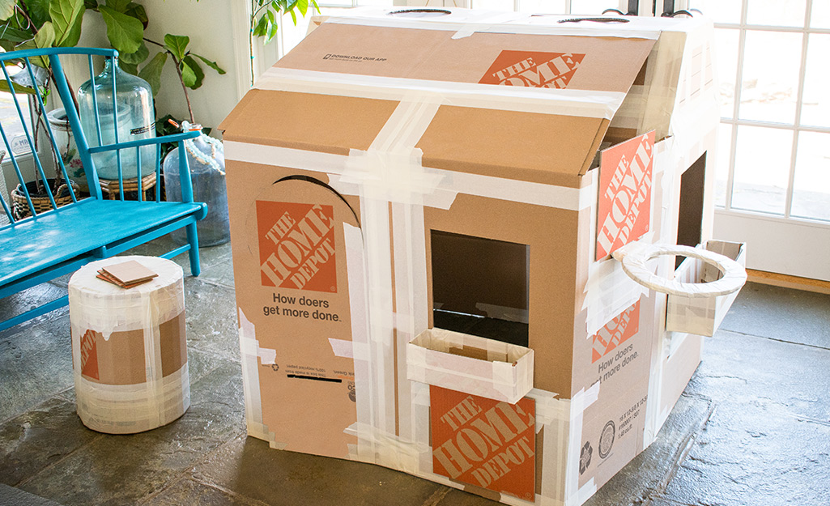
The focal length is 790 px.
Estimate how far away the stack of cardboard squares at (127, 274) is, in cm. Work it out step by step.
Edge pixels: (96, 275), (157, 275)
True span ≈ 16.0 cm
Apparent span = 157 - 96 = 61 px
Depth = focal length × true span / apparent span = 790 × 16.0 / 61 = 207.2 cm
